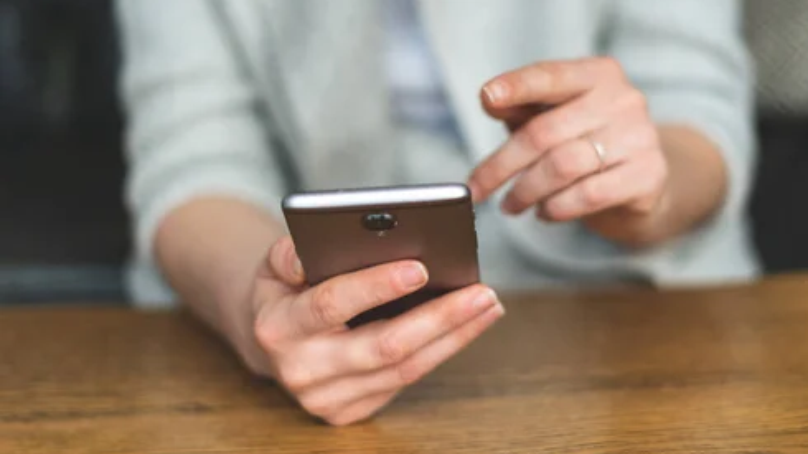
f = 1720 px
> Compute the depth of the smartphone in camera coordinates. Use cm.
68.8
